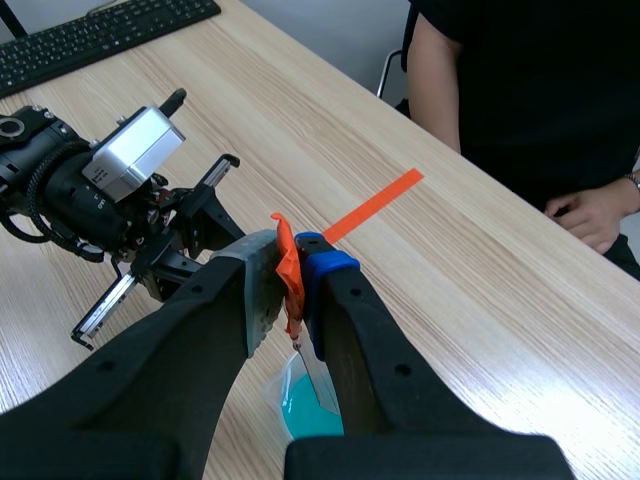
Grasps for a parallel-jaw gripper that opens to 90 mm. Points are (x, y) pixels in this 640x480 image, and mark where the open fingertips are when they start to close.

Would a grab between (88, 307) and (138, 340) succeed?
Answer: Yes

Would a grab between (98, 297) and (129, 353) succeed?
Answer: Yes

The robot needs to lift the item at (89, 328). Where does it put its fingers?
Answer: [[83, 303], [146, 342]]

